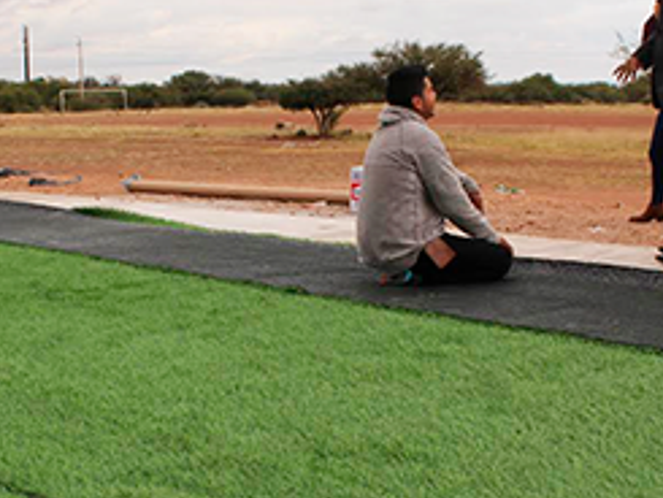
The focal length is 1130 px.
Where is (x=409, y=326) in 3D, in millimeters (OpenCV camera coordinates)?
(321, 319, 4662)

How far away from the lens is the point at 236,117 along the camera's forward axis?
160 feet

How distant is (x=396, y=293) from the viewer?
538 centimetres

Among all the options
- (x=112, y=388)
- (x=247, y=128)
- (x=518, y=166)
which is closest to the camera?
(x=112, y=388)

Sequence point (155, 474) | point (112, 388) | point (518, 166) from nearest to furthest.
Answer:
point (155, 474) < point (112, 388) < point (518, 166)

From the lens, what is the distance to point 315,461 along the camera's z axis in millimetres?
2985

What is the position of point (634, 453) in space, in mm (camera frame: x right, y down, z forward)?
(799, 541, 2998)

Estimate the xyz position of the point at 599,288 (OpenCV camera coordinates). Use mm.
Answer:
(1282, 192, 5487)

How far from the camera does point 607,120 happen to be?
41765mm

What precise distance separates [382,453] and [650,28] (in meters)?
4.51

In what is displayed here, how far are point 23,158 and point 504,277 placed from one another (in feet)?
64.6

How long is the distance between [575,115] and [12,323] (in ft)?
146

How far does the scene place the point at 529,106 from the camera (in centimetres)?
5893

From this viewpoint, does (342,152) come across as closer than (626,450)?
No

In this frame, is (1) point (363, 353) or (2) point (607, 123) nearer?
(1) point (363, 353)

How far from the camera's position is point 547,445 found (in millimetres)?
3072

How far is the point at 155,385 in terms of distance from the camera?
12.4ft

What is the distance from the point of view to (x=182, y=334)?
15.2 ft

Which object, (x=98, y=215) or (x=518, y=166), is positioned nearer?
(x=98, y=215)

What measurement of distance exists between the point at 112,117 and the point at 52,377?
48465mm

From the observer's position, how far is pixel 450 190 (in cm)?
527

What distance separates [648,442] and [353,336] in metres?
1.61

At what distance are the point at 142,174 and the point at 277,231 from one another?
35.7ft
